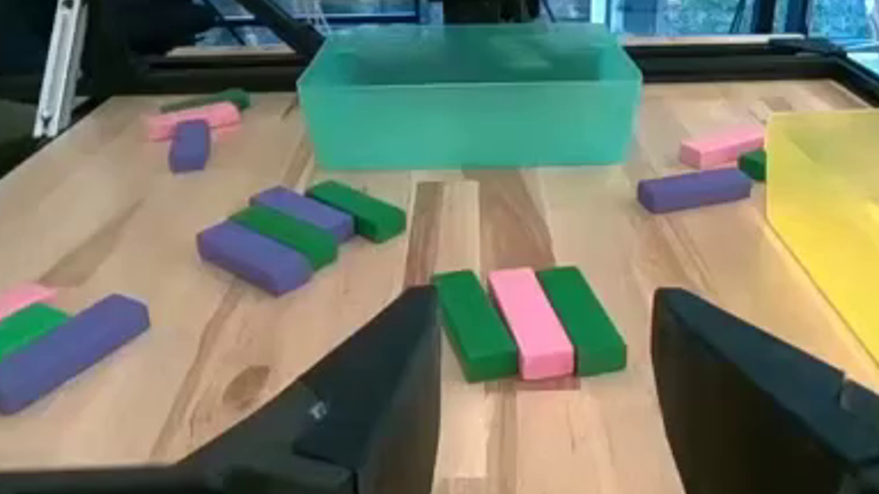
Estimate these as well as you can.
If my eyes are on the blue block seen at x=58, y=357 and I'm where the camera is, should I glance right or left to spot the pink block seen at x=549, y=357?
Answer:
right
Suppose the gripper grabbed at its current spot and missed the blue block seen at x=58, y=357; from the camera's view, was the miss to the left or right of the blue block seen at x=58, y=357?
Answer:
right
